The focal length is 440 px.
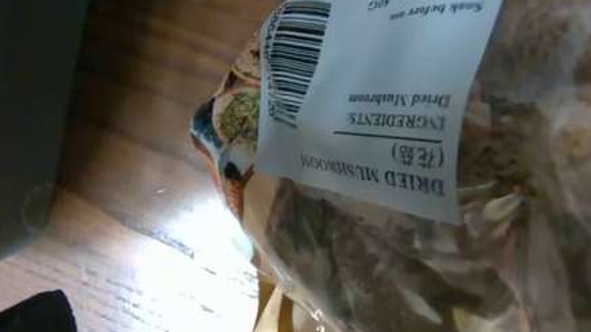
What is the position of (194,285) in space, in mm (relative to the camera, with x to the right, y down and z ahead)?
(-35, 42, 155)

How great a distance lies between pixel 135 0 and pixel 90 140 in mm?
50

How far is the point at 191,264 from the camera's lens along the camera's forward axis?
0.154 meters

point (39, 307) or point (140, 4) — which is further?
point (140, 4)

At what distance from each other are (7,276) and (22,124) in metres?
0.081

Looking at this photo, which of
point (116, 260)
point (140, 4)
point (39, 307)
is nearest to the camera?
point (39, 307)

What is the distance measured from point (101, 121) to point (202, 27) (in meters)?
0.049

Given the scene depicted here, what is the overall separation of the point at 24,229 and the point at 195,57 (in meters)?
0.082

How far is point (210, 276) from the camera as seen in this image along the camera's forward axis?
0.500 ft

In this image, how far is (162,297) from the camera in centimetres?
16.0

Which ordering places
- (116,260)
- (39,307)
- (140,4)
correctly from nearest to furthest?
(39,307) < (140,4) < (116,260)

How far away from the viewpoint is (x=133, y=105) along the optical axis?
0.149 meters

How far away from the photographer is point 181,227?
0.152 metres

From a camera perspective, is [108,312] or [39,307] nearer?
[39,307]

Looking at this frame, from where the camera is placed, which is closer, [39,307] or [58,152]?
[39,307]

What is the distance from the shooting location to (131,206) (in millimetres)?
157

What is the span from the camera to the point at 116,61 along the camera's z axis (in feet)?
0.487

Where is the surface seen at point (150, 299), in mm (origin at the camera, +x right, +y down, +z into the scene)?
(-52, 48, 162)

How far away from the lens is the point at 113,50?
5.82 inches

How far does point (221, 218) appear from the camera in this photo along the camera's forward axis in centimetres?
14.7

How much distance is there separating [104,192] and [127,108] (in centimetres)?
3.2

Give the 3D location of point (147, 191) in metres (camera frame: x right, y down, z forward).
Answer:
(-0.050, 0.009, 0.154)

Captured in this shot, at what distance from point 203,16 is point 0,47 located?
5.3 centimetres
